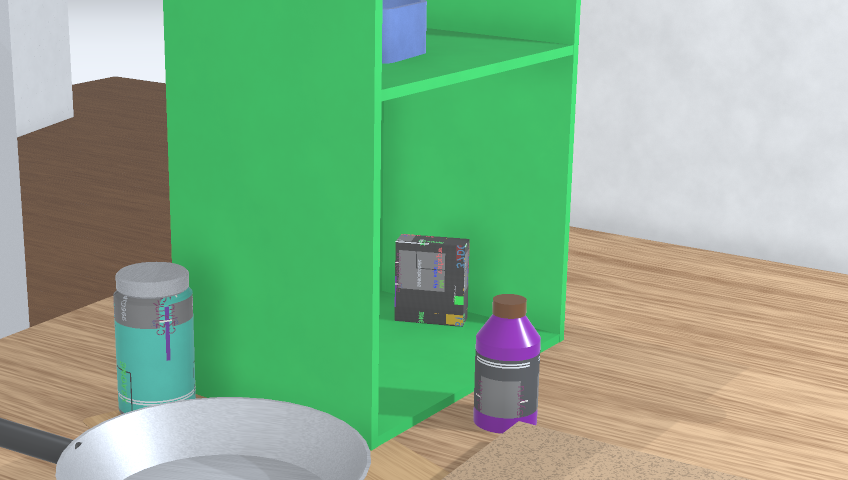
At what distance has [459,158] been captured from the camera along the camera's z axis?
4.839 feet

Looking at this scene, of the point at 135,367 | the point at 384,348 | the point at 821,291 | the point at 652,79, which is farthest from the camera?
the point at 652,79

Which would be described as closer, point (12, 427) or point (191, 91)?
point (12, 427)

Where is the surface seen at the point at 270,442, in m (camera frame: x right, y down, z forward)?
(-0.129, 0.171, 1.171)

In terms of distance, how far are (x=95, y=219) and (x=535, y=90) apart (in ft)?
11.294

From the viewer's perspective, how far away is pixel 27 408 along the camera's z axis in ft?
4.161

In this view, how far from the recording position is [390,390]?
1.299m

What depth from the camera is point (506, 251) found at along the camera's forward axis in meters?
1.467

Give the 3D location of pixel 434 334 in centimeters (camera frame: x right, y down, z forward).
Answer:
(1.1, 9.8, 144.5)

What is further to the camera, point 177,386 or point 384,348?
point 384,348

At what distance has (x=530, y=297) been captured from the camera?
1.463 meters

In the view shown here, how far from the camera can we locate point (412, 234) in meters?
1.534

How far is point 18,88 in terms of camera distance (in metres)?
5.770

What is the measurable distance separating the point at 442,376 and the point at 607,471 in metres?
0.260

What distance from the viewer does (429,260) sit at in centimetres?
145.4

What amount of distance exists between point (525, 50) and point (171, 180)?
1.168 feet

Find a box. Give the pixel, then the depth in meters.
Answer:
(431, 279), 1.460 meters

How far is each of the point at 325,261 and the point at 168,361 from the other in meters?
0.171
